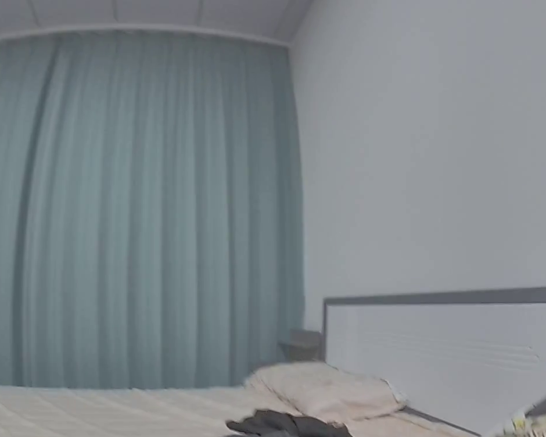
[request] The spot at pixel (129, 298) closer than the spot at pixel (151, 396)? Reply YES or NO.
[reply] NO
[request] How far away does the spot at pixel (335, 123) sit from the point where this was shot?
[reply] Looks like 1.84 metres.
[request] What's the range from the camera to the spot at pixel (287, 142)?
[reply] Roughly 2.25 metres from the viewpoint.
